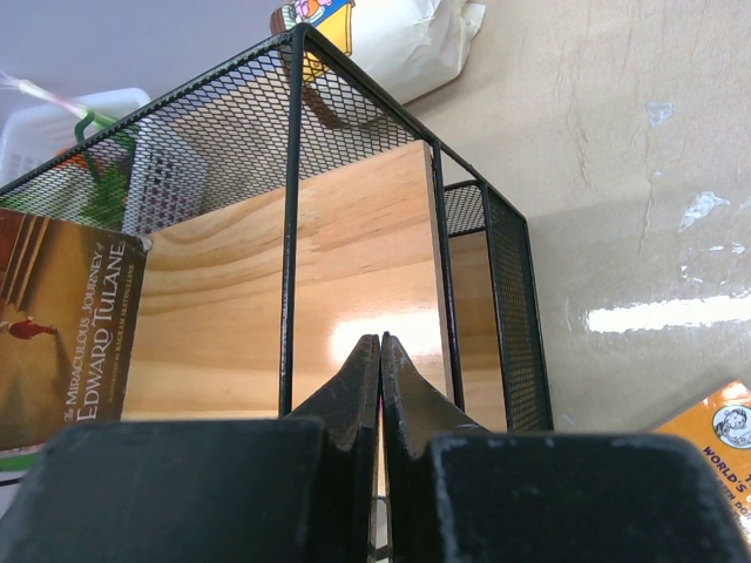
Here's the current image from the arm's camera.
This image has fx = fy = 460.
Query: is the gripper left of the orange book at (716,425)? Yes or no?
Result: Yes
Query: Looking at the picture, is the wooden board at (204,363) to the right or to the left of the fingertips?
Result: Left
